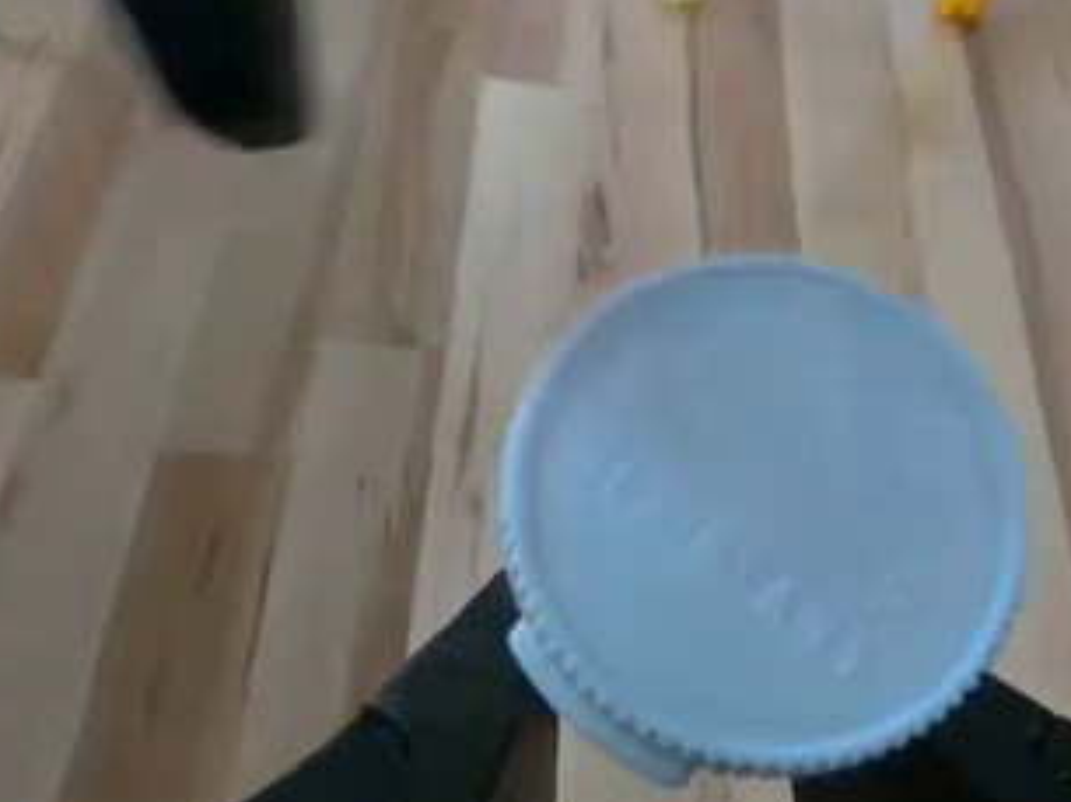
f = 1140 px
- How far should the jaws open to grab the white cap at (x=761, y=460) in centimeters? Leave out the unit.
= 3.1
